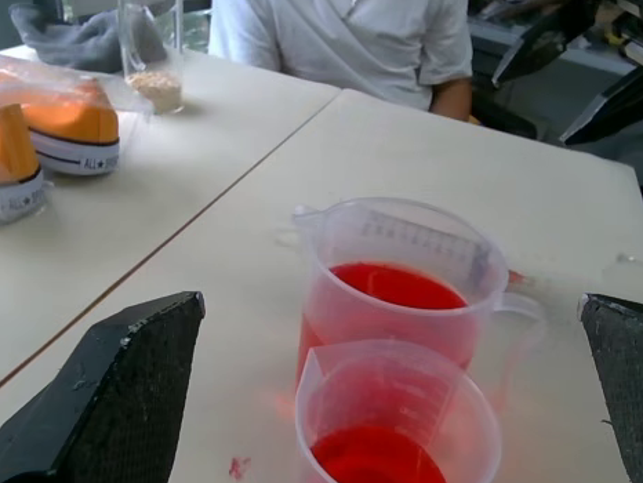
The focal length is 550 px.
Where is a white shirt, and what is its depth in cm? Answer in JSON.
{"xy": [282, 0], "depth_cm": 88.4}
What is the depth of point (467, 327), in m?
0.24
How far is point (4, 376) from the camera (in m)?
0.28
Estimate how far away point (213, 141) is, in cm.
54.4
